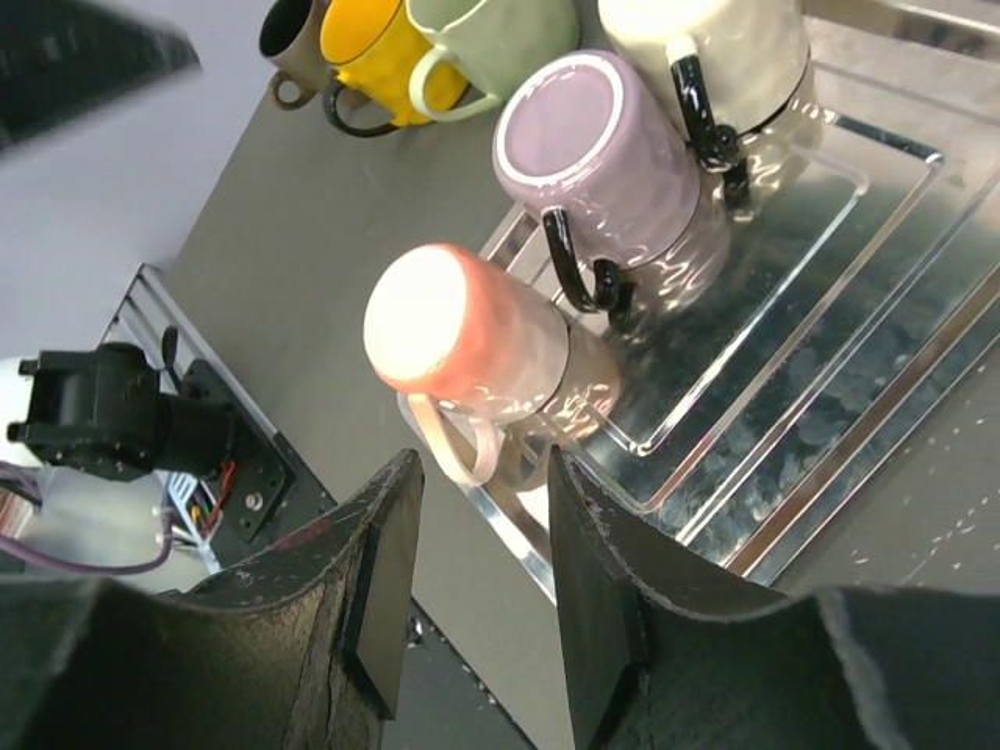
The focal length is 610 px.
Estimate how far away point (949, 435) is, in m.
0.254
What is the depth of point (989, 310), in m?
0.253
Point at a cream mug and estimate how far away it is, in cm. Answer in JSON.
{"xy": [463, 336], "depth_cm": 29.8}
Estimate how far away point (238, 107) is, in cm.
67.0
